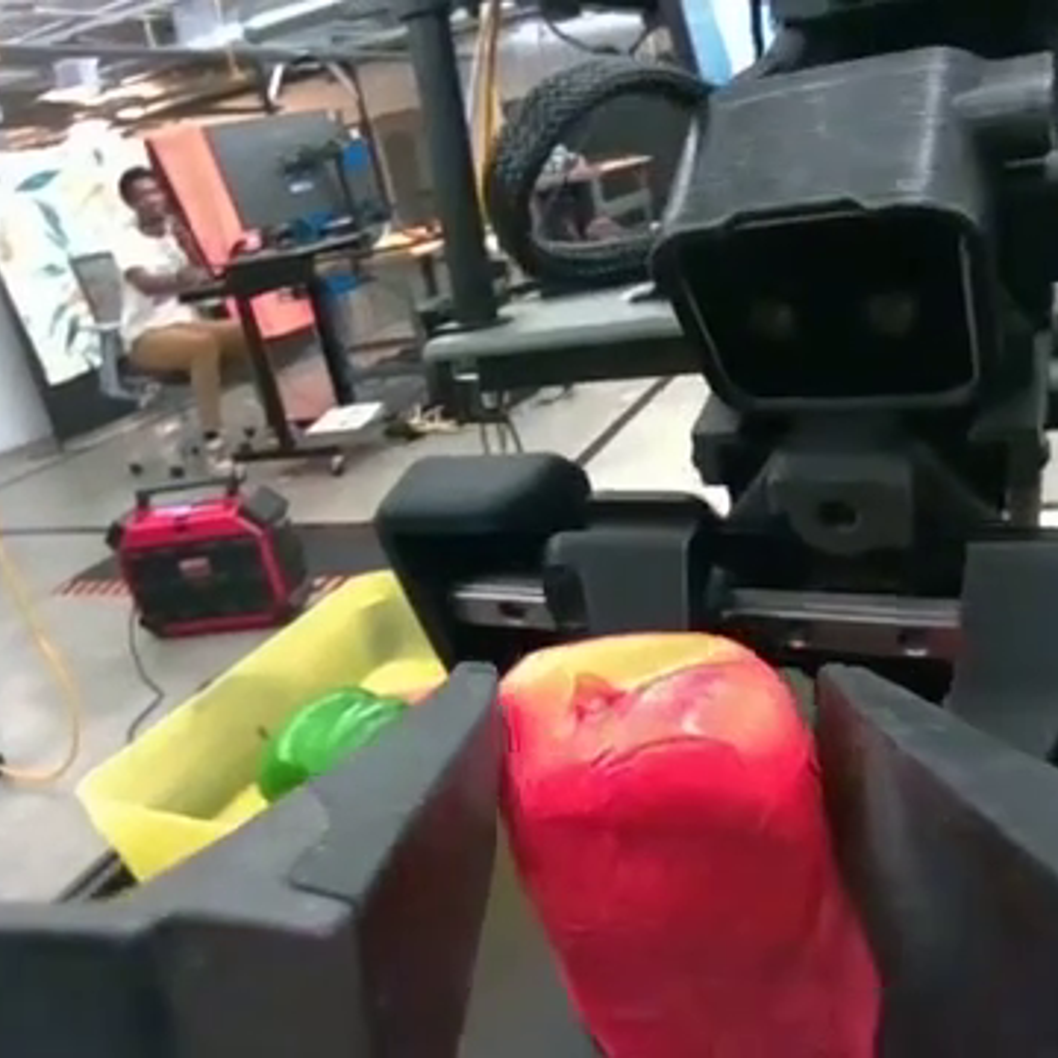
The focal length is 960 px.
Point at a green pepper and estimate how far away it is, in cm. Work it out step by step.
Location: (342, 718)
Opposite edges: (256, 780), (377, 696)
Apparent size = sqrt((377 - 256)**2 + (780 - 696)**2) = 147 px
Actual size ~ 7.1 cm
Distance = focal length * actual size / apparent size = 960 * 7.1 / 147 = 46.4 cm
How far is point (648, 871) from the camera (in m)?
0.09
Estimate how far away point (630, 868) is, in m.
0.09
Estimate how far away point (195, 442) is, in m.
4.88
